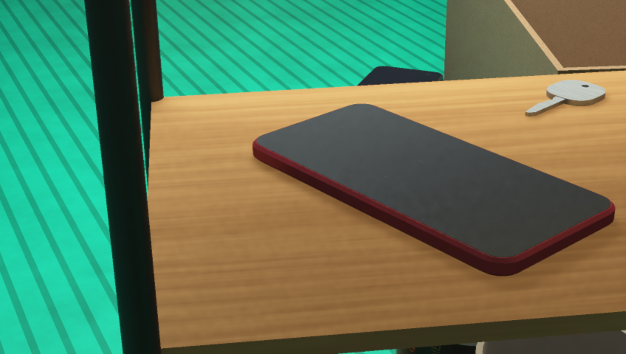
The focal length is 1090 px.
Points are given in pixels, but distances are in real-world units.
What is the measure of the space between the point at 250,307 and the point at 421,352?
0.180 meters

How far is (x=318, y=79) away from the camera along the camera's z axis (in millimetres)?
1164

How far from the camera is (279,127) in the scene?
21.79 inches

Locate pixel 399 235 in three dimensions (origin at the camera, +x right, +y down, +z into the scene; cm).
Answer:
(3.6, 2.4, 44.8)

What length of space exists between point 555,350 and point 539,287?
0.136 m

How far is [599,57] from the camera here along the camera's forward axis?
110.7cm

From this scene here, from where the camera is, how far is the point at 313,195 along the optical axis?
1.583 ft

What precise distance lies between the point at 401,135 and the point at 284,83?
64.2 cm

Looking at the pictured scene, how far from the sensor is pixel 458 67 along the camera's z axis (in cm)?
103.0

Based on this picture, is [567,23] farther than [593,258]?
Yes

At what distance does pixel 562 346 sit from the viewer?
533 mm

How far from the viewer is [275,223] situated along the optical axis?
18.08 inches

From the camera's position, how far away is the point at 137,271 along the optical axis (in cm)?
35.6

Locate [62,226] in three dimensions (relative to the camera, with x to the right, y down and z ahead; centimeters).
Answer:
(-20.0, 3.9, 87.1)

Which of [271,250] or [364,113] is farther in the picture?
[364,113]

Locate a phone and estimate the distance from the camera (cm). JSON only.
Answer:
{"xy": [437, 187], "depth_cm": 46.9}

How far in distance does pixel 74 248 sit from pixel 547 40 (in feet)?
1.732

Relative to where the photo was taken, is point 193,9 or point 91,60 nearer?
point 91,60
